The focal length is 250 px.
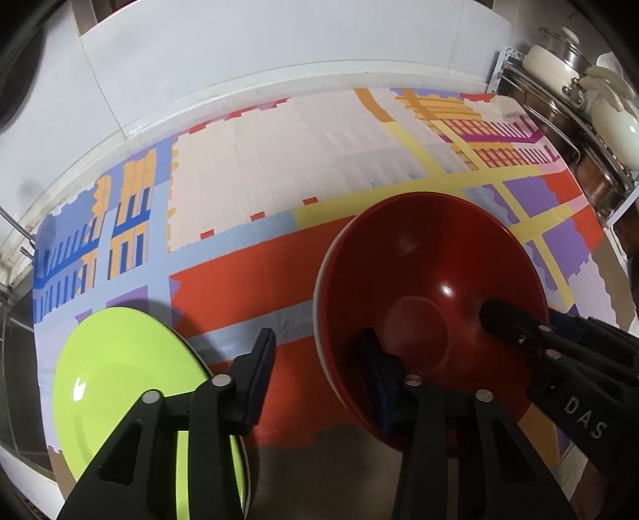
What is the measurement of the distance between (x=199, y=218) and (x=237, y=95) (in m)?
0.194

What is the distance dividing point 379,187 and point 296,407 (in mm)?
195

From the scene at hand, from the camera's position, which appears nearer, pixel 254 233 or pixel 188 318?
pixel 188 318

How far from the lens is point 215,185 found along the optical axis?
0.223 m

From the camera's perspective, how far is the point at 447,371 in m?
0.124

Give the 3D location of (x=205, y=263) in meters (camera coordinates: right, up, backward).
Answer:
(-0.090, 0.007, -0.185)

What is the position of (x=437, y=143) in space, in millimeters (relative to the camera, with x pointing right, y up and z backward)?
(152, 162, -251)

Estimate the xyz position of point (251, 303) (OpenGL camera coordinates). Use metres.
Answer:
(-0.047, -0.022, -0.170)

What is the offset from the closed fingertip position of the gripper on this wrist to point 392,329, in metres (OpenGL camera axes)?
(0.045, 0.001, -0.007)

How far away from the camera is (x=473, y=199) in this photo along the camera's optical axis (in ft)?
0.688

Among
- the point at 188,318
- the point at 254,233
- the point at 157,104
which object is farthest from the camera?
the point at 157,104

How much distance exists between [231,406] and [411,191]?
0.225 metres

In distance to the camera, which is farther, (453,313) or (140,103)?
(140,103)

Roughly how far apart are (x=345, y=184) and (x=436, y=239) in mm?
119

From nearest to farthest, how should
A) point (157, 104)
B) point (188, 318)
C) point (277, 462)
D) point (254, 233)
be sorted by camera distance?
point (277, 462) < point (188, 318) < point (254, 233) < point (157, 104)

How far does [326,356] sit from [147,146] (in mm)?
364

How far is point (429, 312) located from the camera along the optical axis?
0.139 m

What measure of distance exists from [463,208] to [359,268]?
0.064m

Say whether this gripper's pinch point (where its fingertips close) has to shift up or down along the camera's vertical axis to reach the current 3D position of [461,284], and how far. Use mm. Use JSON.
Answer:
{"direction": "up", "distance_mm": 27}

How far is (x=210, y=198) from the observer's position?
0.215m

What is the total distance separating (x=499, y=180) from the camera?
0.227m

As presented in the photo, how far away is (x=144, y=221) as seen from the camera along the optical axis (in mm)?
209

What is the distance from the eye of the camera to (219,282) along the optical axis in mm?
177

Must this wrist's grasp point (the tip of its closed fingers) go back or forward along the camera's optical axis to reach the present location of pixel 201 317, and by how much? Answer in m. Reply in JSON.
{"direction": "forward", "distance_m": 0.035}

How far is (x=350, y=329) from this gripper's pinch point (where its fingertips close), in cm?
2.2

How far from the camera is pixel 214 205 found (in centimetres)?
21.1

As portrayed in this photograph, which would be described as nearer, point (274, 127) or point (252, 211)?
point (252, 211)
